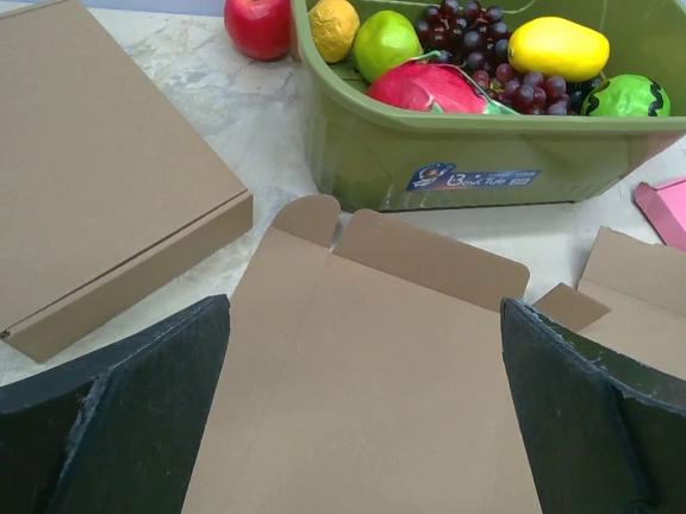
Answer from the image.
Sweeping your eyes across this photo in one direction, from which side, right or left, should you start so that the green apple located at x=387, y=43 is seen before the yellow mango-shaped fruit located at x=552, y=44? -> Left
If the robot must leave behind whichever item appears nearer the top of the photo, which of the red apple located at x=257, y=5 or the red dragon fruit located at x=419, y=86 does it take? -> The red dragon fruit
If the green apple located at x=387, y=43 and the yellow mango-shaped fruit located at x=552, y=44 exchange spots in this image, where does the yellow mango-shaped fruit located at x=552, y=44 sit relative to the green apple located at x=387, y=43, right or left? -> Left
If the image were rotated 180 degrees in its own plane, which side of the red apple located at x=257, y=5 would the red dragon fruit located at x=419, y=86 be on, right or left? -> Left
